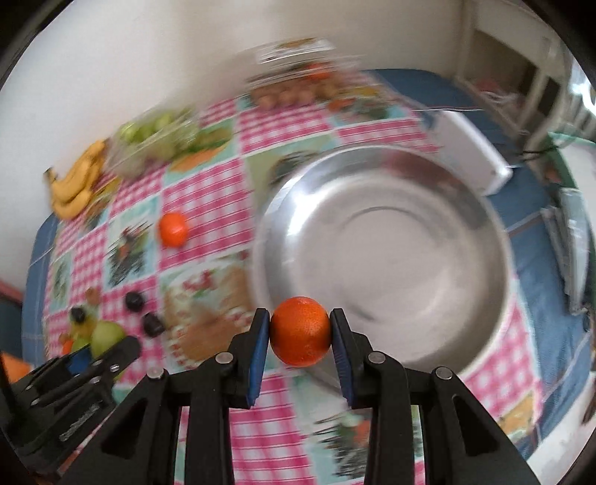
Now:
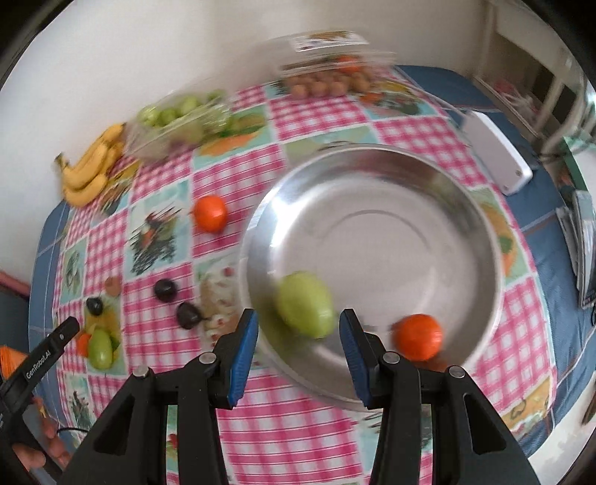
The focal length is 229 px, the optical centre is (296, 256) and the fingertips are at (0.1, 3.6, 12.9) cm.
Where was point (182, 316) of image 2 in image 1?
[149, 326]
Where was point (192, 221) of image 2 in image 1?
[159, 236]
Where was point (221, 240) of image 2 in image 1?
[183, 254]
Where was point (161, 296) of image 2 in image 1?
[132, 307]
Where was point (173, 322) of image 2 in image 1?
[140, 331]
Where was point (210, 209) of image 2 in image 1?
[171, 226]
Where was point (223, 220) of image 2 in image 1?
[184, 236]
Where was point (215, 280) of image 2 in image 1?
[176, 293]
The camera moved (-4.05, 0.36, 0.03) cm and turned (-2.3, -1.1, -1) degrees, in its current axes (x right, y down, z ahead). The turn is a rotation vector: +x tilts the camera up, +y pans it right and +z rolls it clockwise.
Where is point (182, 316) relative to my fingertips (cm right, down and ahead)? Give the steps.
Match in image 1: (149, 326)
Lens distortion: too large to triangulate
Depth by eye ≈ 19.1 cm
Right of the camera ≈ -10.7 cm
Down from the camera ≈ 5.6 cm
Offset = (right, down, depth) - fingertips = (-10.7, 5.6, 19.1) - (0.1, 3.6, 12.9) = (-10.8, 2.0, 6.2) cm
If I closed now, would that point be between the fingertips? no
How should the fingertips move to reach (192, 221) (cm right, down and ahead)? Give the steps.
Match in image 1: (159, 236)
Lens distortion: too large to triangulate
Depth by eye ≈ 24.5 cm
Right of the camera ≈ -12.2 cm
Down from the camera ≈ -4.1 cm
Offset = (right, down, depth) - fingertips = (-12.2, -4.1, 24.5) - (0.1, 3.6, 12.9) = (-12.3, -7.7, 11.6) cm
If I closed now, would that point be between the fingertips? no
